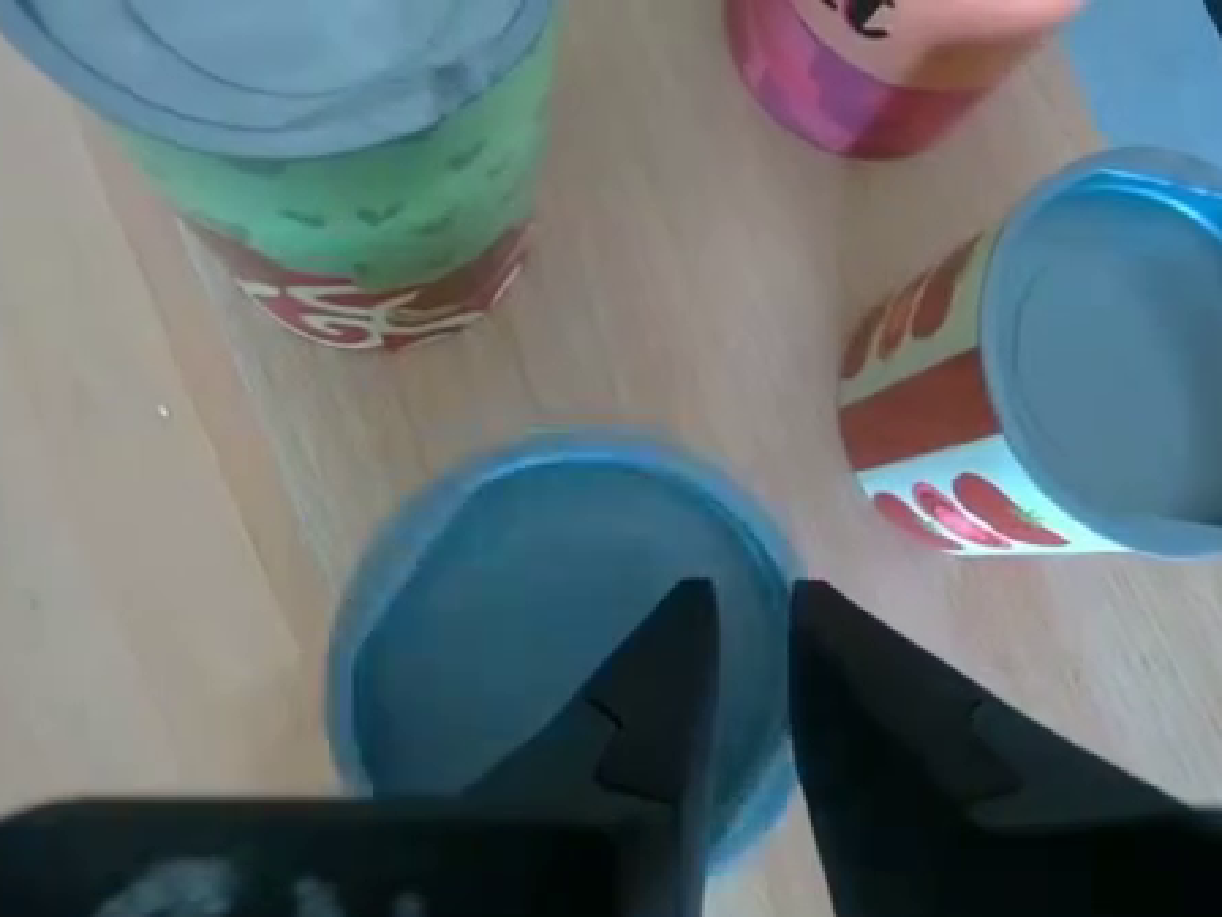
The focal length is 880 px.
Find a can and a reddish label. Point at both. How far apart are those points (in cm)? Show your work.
Can: at (1081, 379), depth ≈ 13.8 cm
Reddish label: at (349, 317), depth ≈ 14.8 cm
Gap in the image plane ≈ 11.9 cm
Depth gap = 14.8 − 13.8 = 1.0 cm
Straight-line distance = √(gap in the image plane² + depth gap²) = √(11.9² + 1.0²) = 11.9 cm
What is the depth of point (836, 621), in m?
0.095
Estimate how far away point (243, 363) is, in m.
0.166
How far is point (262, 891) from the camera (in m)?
0.034
